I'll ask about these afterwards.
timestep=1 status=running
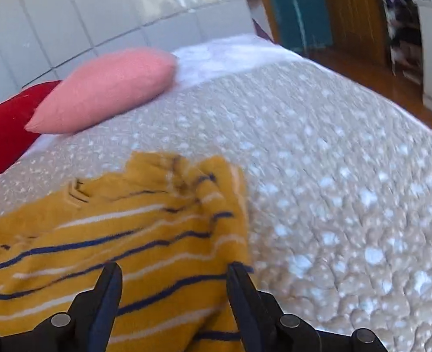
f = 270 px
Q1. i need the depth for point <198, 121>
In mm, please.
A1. Approximately 454mm.

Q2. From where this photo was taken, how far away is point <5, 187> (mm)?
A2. It's about 494mm away.

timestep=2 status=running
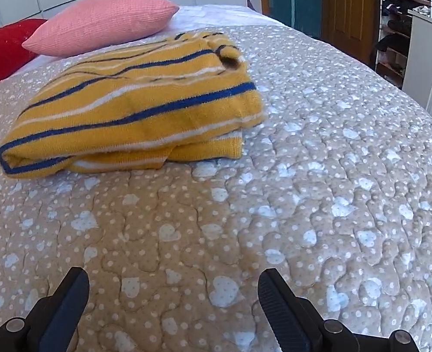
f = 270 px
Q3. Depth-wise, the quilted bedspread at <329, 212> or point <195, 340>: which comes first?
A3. That would be point <195, 340>.

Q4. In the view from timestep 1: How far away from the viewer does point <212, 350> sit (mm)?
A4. Point <212, 350> sits about 134mm away.

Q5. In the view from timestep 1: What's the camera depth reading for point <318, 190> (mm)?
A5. I'd estimate 249mm.

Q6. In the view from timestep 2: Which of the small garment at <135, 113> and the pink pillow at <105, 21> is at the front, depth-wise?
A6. Should be the small garment.

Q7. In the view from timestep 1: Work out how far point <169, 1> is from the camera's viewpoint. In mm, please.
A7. 1749mm.

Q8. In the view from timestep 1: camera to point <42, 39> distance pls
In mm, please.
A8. Approximately 1706mm.

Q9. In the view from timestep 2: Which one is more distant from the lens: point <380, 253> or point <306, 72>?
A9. Point <306, 72> lies farther out.

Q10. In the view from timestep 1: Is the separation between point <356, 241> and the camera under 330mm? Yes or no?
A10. Yes.

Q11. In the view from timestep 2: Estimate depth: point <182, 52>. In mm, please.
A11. Around 218mm.

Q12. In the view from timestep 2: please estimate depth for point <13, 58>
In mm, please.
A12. That's 657mm.

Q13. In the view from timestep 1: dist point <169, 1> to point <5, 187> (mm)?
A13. 1889mm

